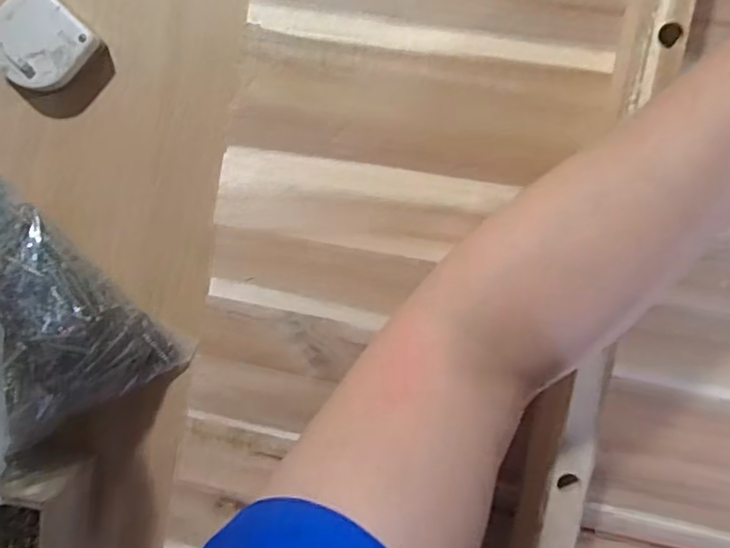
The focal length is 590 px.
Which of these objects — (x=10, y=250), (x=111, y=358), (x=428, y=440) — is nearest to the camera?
(x=428, y=440)

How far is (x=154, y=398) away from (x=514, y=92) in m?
0.30

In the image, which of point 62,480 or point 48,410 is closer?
point 48,410

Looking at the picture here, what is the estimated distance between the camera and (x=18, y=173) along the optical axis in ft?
1.25

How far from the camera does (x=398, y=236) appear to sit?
366 mm

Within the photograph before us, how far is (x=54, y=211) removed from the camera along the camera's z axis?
15.24 inches

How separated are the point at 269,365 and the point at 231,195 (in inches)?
4.42

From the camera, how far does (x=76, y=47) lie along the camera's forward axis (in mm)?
345

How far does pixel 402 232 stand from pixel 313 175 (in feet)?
0.21

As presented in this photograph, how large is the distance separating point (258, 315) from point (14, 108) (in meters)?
0.23

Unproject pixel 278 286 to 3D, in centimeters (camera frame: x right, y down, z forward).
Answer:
(-5.7, 0.8, 37.5)

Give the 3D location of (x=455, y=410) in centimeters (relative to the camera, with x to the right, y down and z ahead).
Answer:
(3.4, 5.2, 24.7)

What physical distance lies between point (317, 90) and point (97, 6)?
17.0 cm

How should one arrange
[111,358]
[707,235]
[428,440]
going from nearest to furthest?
[428,440], [707,235], [111,358]

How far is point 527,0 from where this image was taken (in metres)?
0.35

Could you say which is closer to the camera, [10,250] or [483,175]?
[10,250]

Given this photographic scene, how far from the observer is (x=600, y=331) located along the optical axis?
28.3 cm

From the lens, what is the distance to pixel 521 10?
1.139ft

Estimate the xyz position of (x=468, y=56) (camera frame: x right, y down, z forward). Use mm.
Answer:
(59, -128, 347)

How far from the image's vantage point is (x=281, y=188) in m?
0.36

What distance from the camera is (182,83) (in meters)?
0.37

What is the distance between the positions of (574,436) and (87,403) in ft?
0.93

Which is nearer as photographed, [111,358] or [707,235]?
[707,235]
